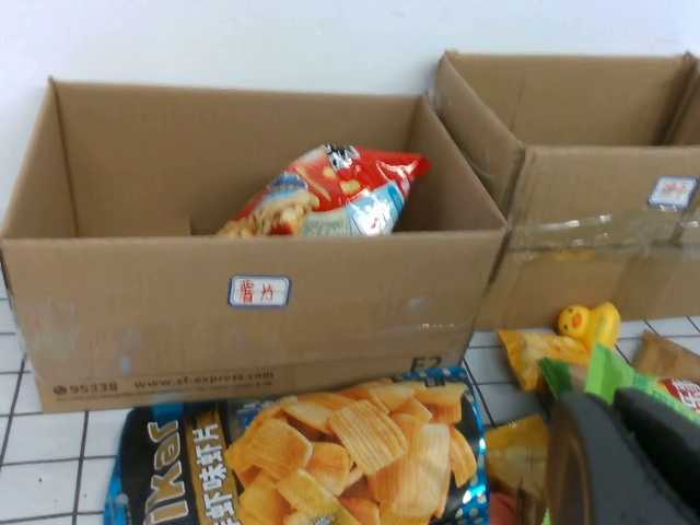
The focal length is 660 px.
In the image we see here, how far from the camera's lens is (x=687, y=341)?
0.612 metres

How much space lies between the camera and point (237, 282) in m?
0.411

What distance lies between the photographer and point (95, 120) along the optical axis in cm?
54.6

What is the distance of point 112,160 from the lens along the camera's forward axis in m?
0.571

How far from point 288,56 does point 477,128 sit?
0.183m

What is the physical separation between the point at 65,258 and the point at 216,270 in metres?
0.084

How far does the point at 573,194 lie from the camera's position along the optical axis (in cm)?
48.6

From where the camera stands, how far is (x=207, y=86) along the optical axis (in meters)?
0.580

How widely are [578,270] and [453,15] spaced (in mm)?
251

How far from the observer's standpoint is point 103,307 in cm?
40.3

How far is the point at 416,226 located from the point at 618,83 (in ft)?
0.833

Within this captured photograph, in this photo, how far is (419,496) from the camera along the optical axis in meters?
0.368

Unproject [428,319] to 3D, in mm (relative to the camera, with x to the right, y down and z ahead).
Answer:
(59, 35, 473)

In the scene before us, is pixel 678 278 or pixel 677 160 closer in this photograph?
pixel 677 160

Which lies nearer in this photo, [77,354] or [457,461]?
[457,461]

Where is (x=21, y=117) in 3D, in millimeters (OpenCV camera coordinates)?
(-274, -130, 564)
